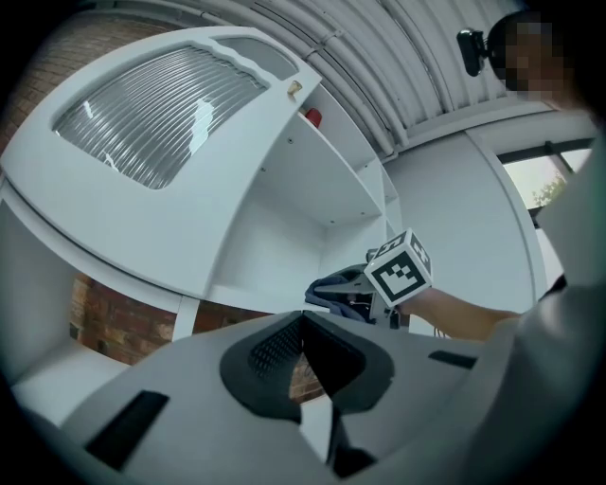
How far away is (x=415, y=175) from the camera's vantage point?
973 millimetres

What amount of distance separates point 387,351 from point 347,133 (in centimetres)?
66.7

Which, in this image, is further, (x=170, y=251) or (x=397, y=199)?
(x=397, y=199)

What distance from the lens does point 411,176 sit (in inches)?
39.40

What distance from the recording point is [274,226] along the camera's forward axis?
440mm

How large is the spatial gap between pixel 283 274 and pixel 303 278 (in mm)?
83

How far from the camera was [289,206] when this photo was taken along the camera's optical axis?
491mm

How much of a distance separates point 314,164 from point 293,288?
0.372 meters

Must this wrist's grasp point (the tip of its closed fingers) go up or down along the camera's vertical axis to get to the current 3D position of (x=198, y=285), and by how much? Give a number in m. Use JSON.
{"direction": "up", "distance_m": 0.022}

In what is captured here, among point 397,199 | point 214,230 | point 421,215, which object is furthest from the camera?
point 421,215

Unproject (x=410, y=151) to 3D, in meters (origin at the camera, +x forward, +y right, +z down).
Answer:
(1.084, 1.069, -0.900)

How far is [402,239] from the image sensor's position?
0.527 ft

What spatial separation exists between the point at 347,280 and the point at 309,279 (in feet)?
0.896

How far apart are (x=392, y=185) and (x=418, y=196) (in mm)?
485

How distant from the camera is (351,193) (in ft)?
1.268

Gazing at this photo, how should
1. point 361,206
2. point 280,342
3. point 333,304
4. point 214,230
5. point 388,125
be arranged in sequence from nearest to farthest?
1. point 280,342
2. point 214,230
3. point 333,304
4. point 361,206
5. point 388,125

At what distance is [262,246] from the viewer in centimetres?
40.6

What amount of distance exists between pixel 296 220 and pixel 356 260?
0.248 metres

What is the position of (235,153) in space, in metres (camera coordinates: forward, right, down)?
(0.117, -0.065, -0.084)

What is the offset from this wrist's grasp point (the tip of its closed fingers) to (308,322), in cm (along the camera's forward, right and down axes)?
(-1.4, -0.4, 0.6)

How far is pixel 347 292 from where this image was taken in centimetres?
21.2

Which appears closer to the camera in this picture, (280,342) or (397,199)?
(280,342)

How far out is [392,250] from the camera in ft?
0.513

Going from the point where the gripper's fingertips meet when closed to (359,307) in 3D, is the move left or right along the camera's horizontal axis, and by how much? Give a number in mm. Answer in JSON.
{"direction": "right", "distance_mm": 86}

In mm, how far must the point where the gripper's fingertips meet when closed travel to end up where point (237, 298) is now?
69

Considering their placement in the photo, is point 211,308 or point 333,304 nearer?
point 333,304

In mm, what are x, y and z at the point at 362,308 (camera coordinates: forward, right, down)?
(215, 98, 111)
